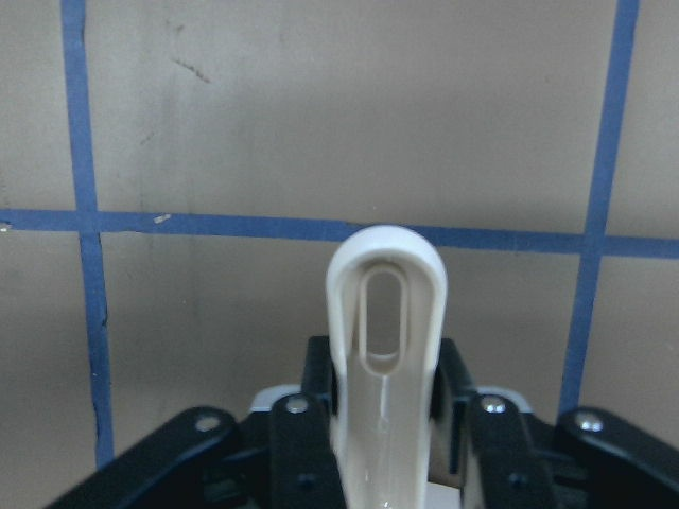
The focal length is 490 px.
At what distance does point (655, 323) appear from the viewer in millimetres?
235

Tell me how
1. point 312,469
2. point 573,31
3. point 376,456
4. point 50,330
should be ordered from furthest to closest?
point 50,330 → point 573,31 → point 376,456 → point 312,469

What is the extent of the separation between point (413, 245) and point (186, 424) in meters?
0.071

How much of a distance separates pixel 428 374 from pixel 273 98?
14.3cm

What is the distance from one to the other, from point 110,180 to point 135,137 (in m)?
0.023

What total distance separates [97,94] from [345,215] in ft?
0.409

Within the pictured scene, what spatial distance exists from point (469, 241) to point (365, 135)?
0.069 meters

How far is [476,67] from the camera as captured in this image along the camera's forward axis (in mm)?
218

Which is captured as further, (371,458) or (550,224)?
(550,224)

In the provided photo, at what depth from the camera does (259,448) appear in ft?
0.342

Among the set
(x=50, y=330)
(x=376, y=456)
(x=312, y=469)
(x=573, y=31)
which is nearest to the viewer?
(x=312, y=469)

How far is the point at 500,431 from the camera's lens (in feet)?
0.318

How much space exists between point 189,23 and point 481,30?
129mm

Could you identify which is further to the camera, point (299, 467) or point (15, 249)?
point (15, 249)

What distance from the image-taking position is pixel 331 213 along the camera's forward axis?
0.749ft

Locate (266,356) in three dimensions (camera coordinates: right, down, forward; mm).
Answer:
(-38, 51, 239)

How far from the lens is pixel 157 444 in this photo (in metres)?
0.095

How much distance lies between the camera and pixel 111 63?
219 mm

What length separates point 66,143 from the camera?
0.737 feet

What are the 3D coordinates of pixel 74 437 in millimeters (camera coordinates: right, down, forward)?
(-136, 93, 247)

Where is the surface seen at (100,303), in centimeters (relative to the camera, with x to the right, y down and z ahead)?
(-11.7, 2.4, 23.6)

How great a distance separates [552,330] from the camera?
236mm

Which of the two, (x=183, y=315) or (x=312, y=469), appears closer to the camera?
(x=312, y=469)
